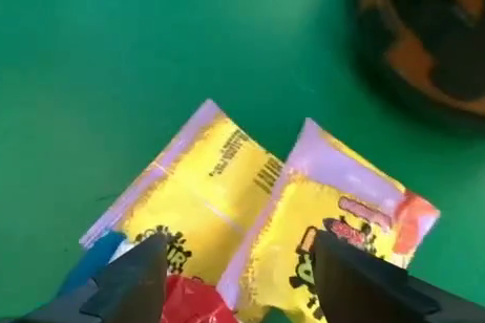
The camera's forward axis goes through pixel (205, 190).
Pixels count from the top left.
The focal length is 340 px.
1. Give the vector from the gripper fingertips to the yellow candy packet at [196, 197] in cm, in the camera frame with x right, y down, z forward.
(-1.7, -1.5, 3.5)
